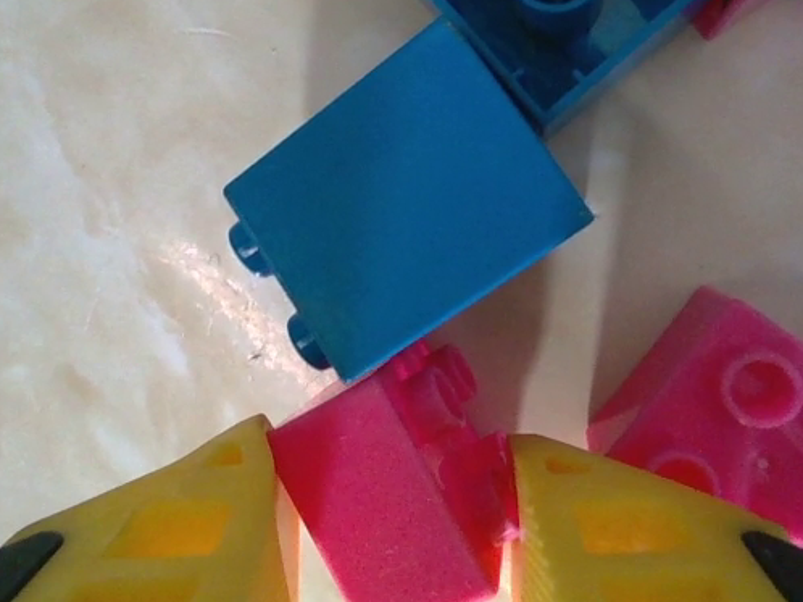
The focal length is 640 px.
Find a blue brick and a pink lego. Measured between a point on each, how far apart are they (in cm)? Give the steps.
Blue brick: pixel (416, 192), depth: about 8.0 cm
Pink lego: pixel (402, 496), depth: about 8.2 cm
Offset across the image: about 3.9 cm
Depth offset = 8.2 - 8.0 = 0.2 cm
Distance = sqrt(offset across the image^2 + depth offset^2) = sqrt(3.9^2 + 0.2^2) = 3.9 cm
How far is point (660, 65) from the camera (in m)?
0.102
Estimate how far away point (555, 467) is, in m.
0.079
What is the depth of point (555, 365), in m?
0.107
